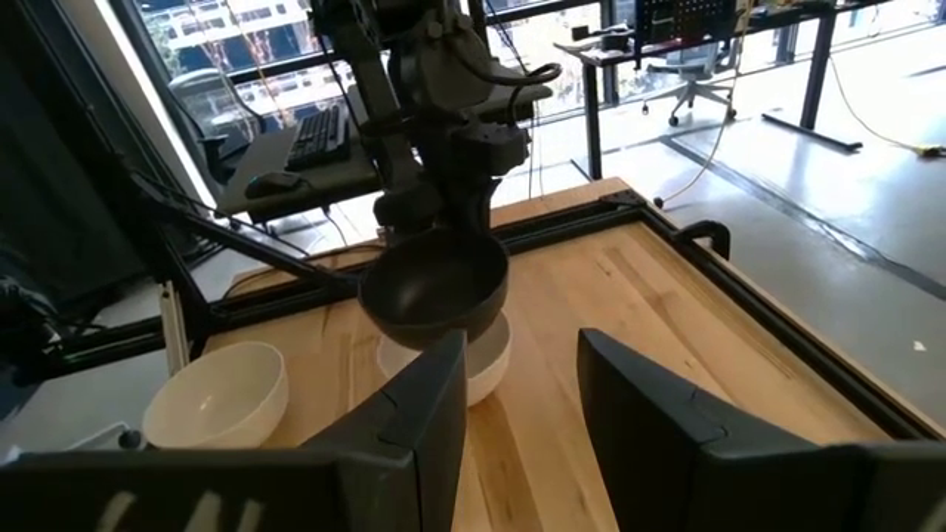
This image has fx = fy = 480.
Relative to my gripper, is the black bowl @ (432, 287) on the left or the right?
Left.

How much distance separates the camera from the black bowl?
Approximately 509 millimeters.

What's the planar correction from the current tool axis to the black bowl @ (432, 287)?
Left: 64 millimeters, down: 144 millimeters.

